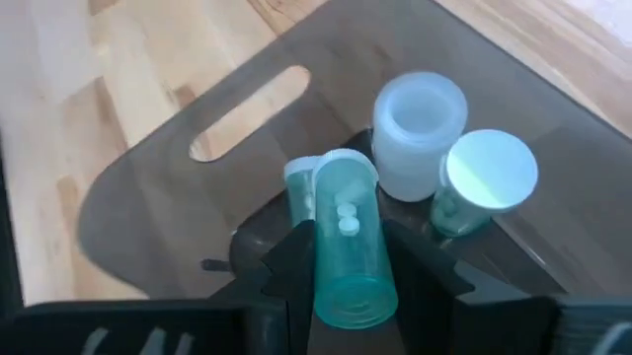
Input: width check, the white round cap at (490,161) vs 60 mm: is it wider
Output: nope
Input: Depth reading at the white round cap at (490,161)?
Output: 108 mm
